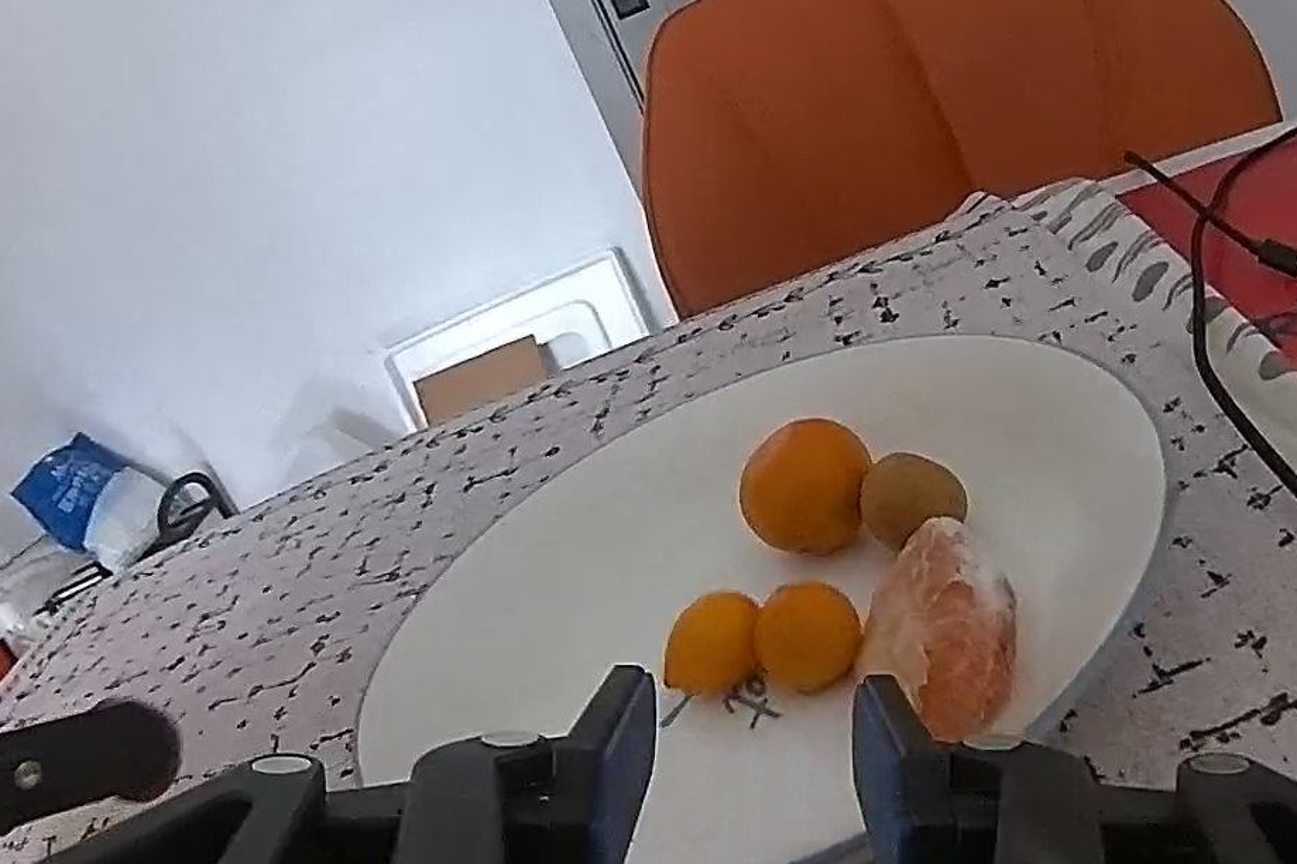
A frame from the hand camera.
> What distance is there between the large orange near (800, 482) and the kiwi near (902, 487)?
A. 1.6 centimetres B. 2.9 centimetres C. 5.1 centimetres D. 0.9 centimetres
B
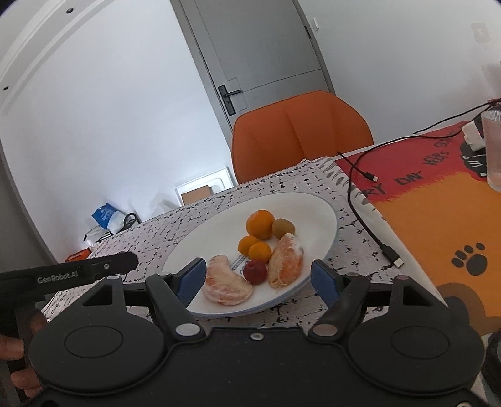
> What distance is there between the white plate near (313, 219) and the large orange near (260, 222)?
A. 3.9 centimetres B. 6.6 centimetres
B
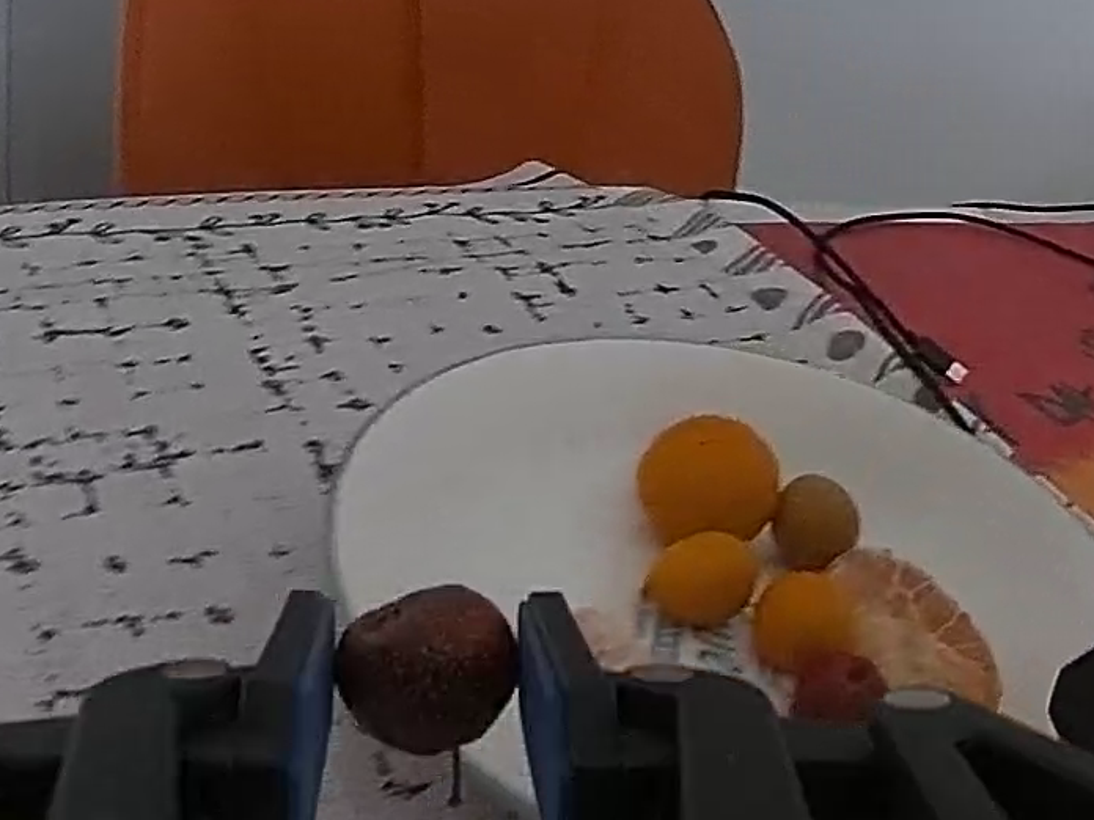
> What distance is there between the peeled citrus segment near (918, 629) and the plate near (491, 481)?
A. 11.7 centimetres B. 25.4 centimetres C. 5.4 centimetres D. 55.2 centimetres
A
